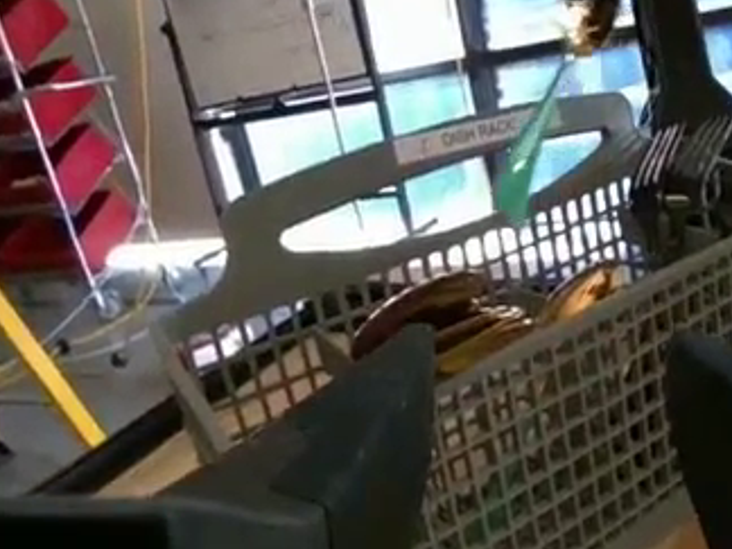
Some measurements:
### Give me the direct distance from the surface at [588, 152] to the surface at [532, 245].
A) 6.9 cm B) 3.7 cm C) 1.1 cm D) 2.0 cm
A

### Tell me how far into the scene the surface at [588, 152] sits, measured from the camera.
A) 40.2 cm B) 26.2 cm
A

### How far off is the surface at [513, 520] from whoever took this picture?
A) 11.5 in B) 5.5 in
A

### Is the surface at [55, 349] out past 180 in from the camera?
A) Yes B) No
B

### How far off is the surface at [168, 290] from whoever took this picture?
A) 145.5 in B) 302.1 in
A

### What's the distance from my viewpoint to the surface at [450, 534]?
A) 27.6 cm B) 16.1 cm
A

